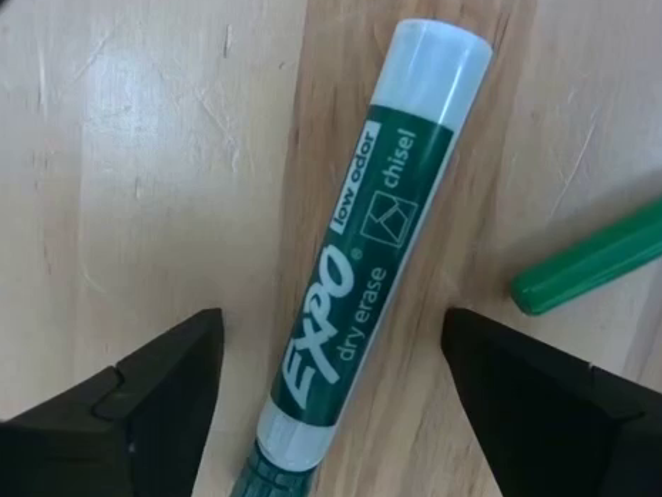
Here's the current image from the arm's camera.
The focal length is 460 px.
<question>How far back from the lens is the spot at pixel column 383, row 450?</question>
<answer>The spot at pixel column 383, row 450 lies at roughly 0.12 meters from the camera.</answer>
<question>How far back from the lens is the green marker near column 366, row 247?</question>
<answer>The green marker near column 366, row 247 lies at roughly 0.08 meters from the camera.</answer>
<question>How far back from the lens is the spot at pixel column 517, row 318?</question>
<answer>The spot at pixel column 517, row 318 lies at roughly 0.11 meters from the camera.</answer>
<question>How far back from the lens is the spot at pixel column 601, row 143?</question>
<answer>The spot at pixel column 601, row 143 lies at roughly 0.10 meters from the camera.</answer>
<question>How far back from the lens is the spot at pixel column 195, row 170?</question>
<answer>The spot at pixel column 195, row 170 lies at roughly 0.10 meters from the camera.</answer>
